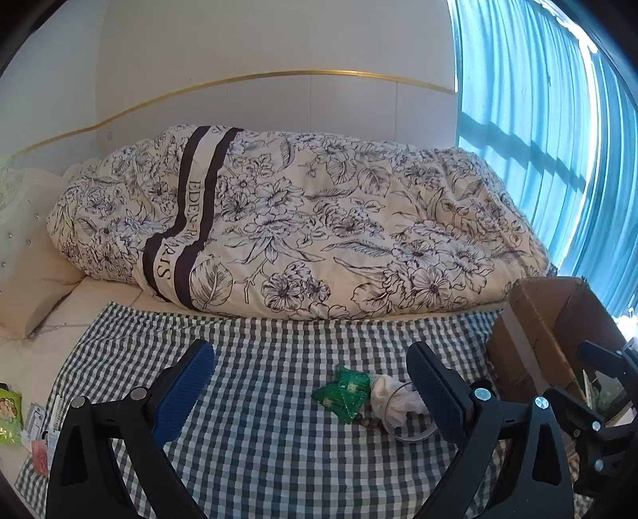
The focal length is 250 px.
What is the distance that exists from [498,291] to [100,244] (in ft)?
3.04

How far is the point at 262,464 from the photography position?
0.761 ft

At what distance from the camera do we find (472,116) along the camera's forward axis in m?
0.91

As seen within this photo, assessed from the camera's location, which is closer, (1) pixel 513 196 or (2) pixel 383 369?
(2) pixel 383 369

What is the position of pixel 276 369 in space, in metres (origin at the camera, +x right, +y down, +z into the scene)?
(-0.051, 0.148, 0.362)

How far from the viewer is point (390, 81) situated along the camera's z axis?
829 millimetres

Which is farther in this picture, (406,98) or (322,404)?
(406,98)

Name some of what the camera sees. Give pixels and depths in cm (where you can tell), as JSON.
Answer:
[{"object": "floral duvet", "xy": [311, 227], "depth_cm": 54.5}, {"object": "green packet", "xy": [343, 393], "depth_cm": 30.6}, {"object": "tape ring", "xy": [402, 407]}]

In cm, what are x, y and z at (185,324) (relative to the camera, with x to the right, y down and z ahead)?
(-24.0, 9.7, 42.8)

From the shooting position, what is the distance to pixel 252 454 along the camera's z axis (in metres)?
0.24

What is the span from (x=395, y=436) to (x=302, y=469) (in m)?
0.12

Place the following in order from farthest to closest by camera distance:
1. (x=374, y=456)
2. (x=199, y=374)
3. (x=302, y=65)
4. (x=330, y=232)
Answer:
(x=302, y=65)
(x=330, y=232)
(x=374, y=456)
(x=199, y=374)

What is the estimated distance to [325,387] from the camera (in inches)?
12.48

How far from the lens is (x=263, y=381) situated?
34.3cm

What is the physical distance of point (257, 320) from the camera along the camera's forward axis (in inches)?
16.88

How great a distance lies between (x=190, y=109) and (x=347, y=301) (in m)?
1.19

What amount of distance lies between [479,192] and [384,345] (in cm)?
49.5

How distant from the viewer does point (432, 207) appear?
0.55 meters
